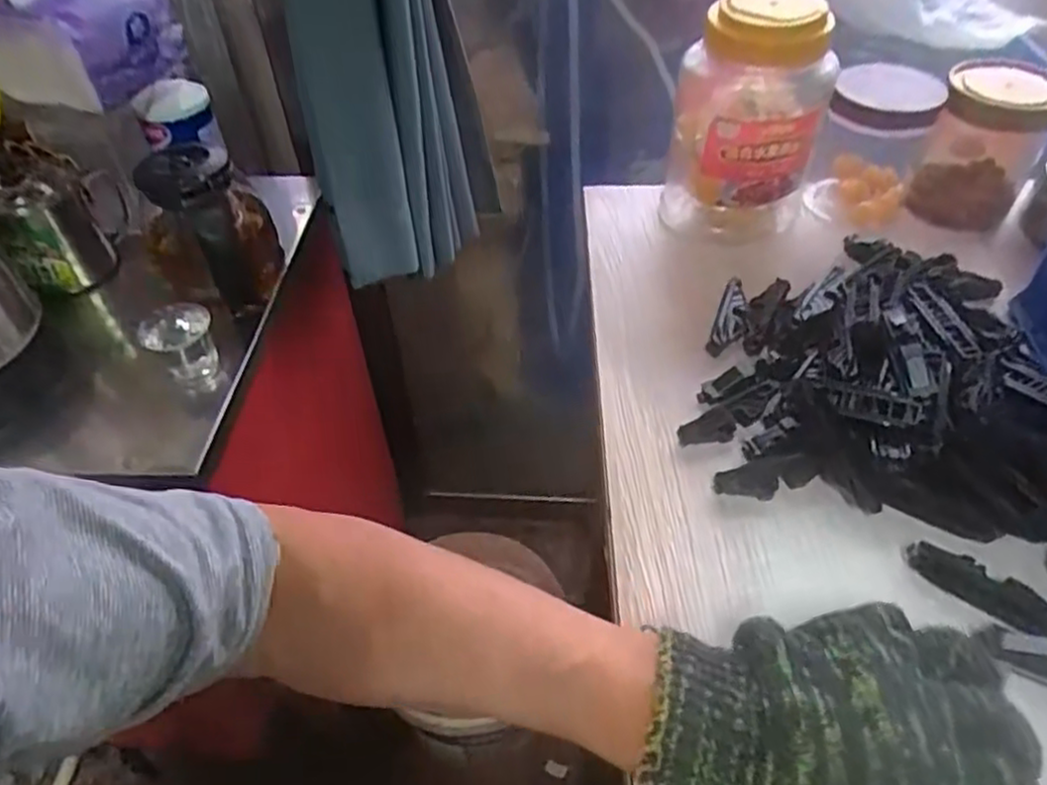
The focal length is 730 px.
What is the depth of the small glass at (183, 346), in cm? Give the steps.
Edges: (189, 302), (189, 389)
Actual size ≈ 6.9 cm
Apparent size = 389 − 302 = 87 px
Distance from the camera = focal length × actual size / apparent size = 730 × 6.9 / 87 = 57.9 cm
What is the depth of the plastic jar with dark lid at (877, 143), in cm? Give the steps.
Edges: (899, 64), (845, 225)
Actual size ≈ 13.6 cm
Apparent size = √((899 − 845)² + (225 − 64)²) = 170 px
Distance from the camera = focal length × actual size / apparent size = 730 × 13.6 / 170 = 58.4 cm
